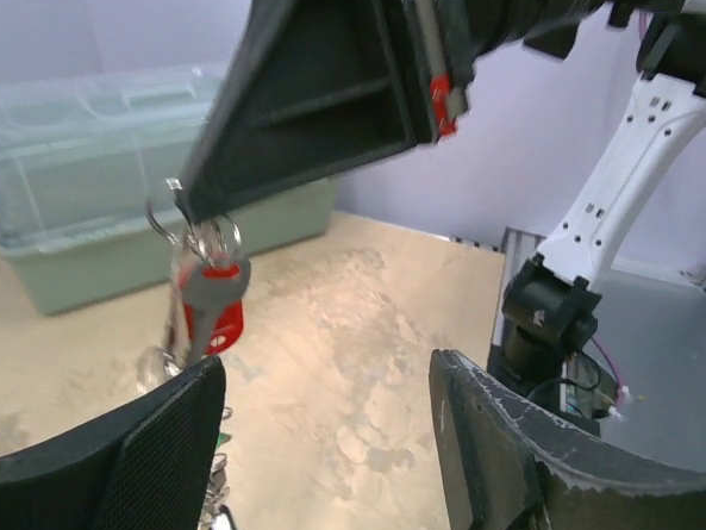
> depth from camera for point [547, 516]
It's roughly 6.2 cm from the lens.
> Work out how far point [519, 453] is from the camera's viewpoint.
Depth: 8.0 cm.
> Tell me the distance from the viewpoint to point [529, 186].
Its depth is about 76.3 cm.
